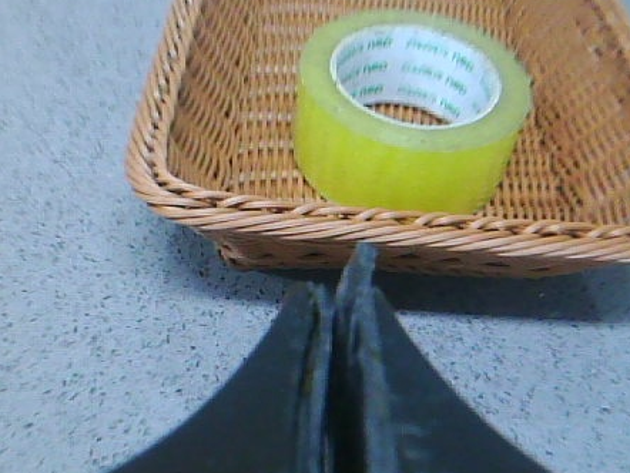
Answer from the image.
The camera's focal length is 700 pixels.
Question: Point to a brown wicker basket.
Answer: 243,211

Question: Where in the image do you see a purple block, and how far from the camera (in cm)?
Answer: I can't see the purple block here.

Question: how far apart the surface at 528,237 and the yellow tape roll at 411,110
Answer: 14.8 cm

Question: What's the distance to the surface at 213,251 from the camera position?
Answer: 33.0 cm

Question: Estimate the distance from the camera to the surface at 623,40.
Answer: 35.7 cm

